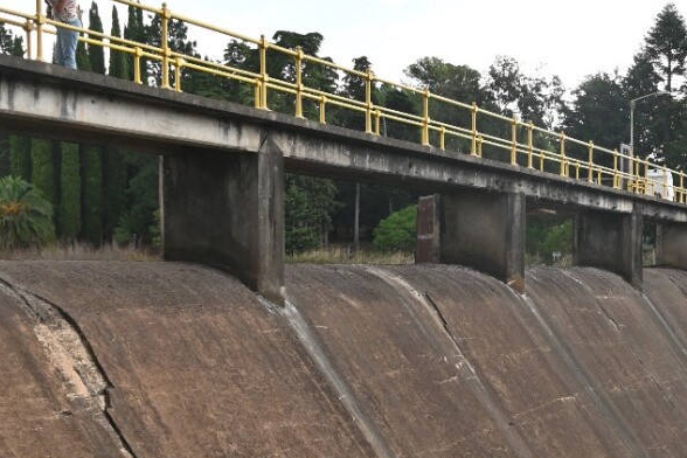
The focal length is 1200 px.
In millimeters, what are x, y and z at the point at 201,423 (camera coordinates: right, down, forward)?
(-1352, 1869, 11569)

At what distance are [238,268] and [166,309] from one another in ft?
7.41

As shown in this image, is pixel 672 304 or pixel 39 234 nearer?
pixel 672 304

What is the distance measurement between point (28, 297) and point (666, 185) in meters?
24.9

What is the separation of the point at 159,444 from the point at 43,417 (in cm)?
111

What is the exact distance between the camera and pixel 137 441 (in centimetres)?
1070

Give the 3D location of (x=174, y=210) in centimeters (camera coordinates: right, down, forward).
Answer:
(-215, -21, 1594)

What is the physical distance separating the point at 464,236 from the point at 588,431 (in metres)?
5.77

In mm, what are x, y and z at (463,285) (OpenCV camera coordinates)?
(1969, 929, 19616)

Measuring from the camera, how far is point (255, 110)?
15.2 m

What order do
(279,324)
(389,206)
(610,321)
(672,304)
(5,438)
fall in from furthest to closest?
(389,206), (672,304), (610,321), (279,324), (5,438)

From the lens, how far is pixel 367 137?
17426 millimetres

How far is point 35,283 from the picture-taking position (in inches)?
481

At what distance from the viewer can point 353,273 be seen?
17.6 m

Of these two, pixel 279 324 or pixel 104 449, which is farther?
pixel 279 324

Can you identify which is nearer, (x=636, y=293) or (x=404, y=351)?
(x=404, y=351)

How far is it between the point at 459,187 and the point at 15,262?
983 centimetres

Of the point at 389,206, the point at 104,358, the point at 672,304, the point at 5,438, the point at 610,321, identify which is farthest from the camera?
the point at 389,206

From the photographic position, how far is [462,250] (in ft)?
73.3

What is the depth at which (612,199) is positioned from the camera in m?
27.8

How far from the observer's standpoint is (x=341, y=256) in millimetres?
45250

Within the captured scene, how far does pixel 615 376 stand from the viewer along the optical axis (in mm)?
20832

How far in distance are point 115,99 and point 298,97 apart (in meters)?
3.34
